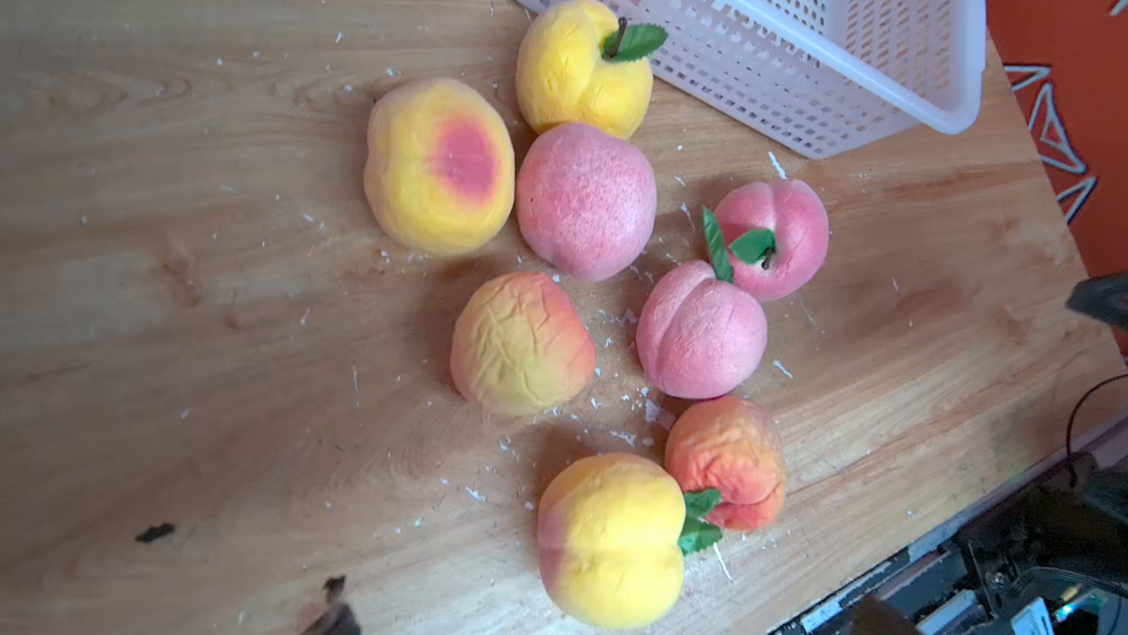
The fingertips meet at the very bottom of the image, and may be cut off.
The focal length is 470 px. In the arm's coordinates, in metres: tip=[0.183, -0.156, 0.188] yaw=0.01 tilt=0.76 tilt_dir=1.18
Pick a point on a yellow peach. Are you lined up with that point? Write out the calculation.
Yellow peach: at (440, 150)
Spot straight below the gripper: (481, 531)
Error right in the image ≈ -0.034 m
Error up in the image ≈ 0.161 m
Image right, in the arm's axes = (cos(yaw), sin(yaw)) = (cos(0.01), sin(0.01)) = (1.000, 0.010)
Image up, in the arm's axes = (-sin(yaw), cos(yaw)) = (-0.010, 1.000)
Move = error right × image right + error up × image up = -0.034 × (1.000, 0.010) + 0.161 × (-0.010, 1.000) = (-0.036, 0.161) m
Goal = tip + move = (0.183, -0.156) + (-0.036, 0.161) = (0.147, 0.005) m
Length of the move = √((-0.036)² + 0.161²) = 0.165 m
Lined up (within 0.02 m)? 0.165 ≥ 0.02, so no
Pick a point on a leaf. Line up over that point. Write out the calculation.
Leaf: at (716, 243)
Spot straight below the gripper: (481, 531)
Error right in the image ≈ 0.114 m
Error up in the image ≈ 0.146 m
Image right, in the arm's axes = (cos(yaw), sin(yaw)) = (cos(0.01), sin(0.01)) = (1.000, 0.010)
Image up, in the arm's axes = (-sin(yaw), cos(yaw)) = (-0.010, 1.000)
Move = error right × image right + error up × image up = 0.114 × (1.000, 0.010) + 0.146 × (-0.010, 1.000) = (0.113, 0.147) m
Goal = tip + move = (0.183, -0.156) + (0.113, 0.147) = (0.296, -0.009) m
Length of the move = √(0.113² + 0.147²) = 0.185 m
Lined up before the move (within 0.02 m)? 0.185 ≥ 0.02, so no
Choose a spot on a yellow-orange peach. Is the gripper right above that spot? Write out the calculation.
Yellow-orange peach: at (725, 447)
Spot straight below the gripper: (481, 531)
Error right in the image ≈ 0.115 m
Error up in the image ≈ 0.041 m
Image right, in the arm's axes = (cos(yaw), sin(yaw)) = (cos(0.01), sin(0.01)) = (1.000, 0.010)
Image up, in the arm's axes = (-sin(yaw), cos(yaw)) = (-0.010, 1.000)
Move = error right × image right + error up × image up = 0.115 × (1.000, 0.010) + 0.041 × (-0.010, 1.000) = (0.115, 0.042) m
Goal = tip + move = (0.183, -0.156) + (0.115, 0.042) = (0.298, -0.114) m
Length of the move = √(0.115² + 0.042²) = 0.122 m
Lined up (within 0.02 m)? 0.122 ≥ 0.02, so no
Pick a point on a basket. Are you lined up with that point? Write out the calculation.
Basket: at (832, 50)
Spot straight below the gripper: (481, 531)
Error right in the image ≈ 0.170 m
Error up in the image ≈ 0.246 m
Image right, in the arm's axes = (cos(yaw), sin(yaw)) = (cos(0.01), sin(0.01)) = (1.000, 0.010)
Image up, in the arm's axes = (-sin(yaw), cos(yaw)) = (-0.010, 1.000)
Move = error right × image right + error up × image up = 0.170 × (1.000, 0.010) + 0.246 × (-0.010, 1.000) = (0.168, 0.248) m
Goal = tip + move = (0.183, -0.156) + (0.168, 0.248) = (0.351, 0.092) m
Length of the move = √(0.168² + 0.248²) = 0.300 m
Lined up (within 0.02 m)? 0.300 ≥ 0.02, so no
